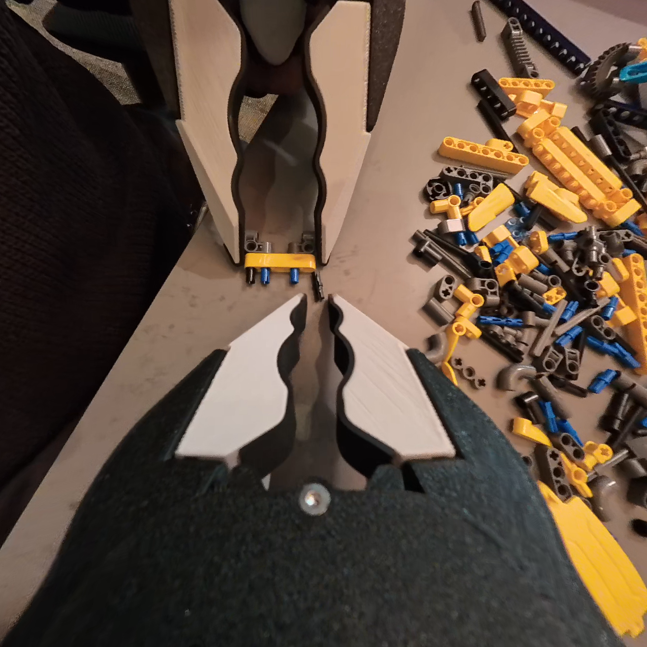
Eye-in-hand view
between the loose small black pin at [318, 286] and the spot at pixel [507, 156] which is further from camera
the spot at pixel [507, 156]
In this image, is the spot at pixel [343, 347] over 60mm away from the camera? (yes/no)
yes
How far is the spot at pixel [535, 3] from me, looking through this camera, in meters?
around 0.22m
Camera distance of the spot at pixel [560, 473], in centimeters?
around 14cm
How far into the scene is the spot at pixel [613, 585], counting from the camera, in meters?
around 0.12m
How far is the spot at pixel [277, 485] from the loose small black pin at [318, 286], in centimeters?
around 10cm
